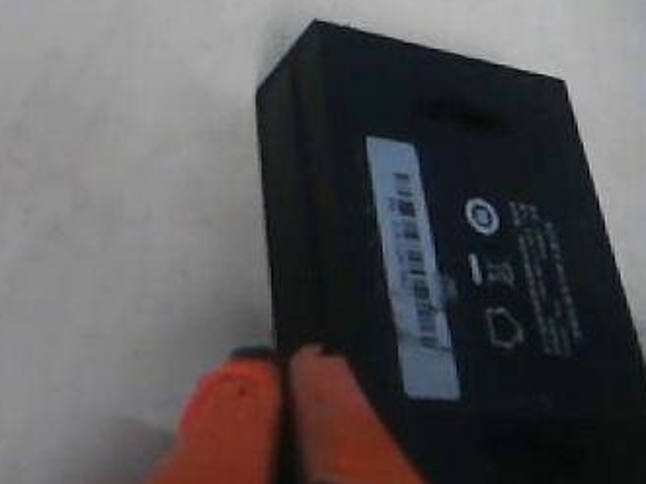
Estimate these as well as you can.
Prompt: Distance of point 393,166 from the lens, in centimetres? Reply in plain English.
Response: About 14.4 cm.

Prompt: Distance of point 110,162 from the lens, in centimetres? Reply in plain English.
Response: About 14.9 cm.

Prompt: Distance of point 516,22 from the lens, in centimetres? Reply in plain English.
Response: About 21.9 cm.

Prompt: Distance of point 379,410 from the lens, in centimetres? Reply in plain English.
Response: About 12.3 cm.

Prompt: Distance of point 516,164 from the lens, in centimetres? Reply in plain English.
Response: About 15.7 cm.

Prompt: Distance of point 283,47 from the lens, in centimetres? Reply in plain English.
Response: About 17.9 cm.

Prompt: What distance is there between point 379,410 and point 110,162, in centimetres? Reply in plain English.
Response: Roughly 5.8 cm.

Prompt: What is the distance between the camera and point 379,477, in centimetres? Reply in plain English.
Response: Its depth is about 8.9 cm.

